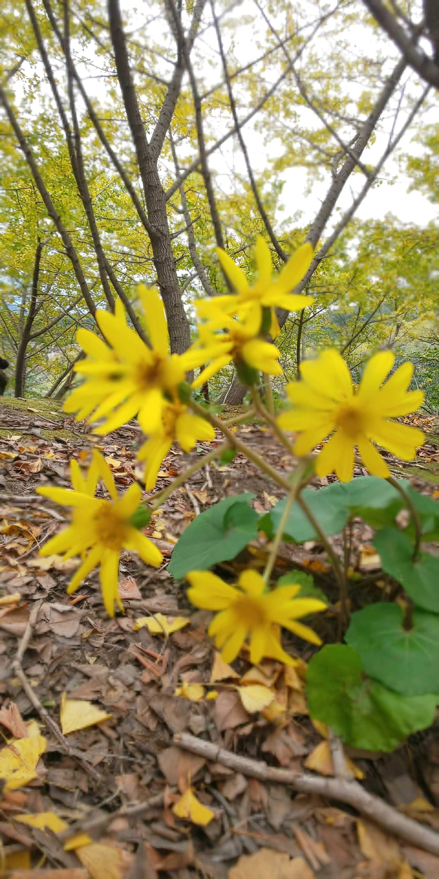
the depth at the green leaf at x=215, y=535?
30.4 cm

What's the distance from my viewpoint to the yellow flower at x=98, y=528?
21.1 cm

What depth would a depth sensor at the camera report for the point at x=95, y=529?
21.0 cm

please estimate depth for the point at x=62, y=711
24.5 cm

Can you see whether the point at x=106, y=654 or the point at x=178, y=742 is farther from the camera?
the point at x=106, y=654

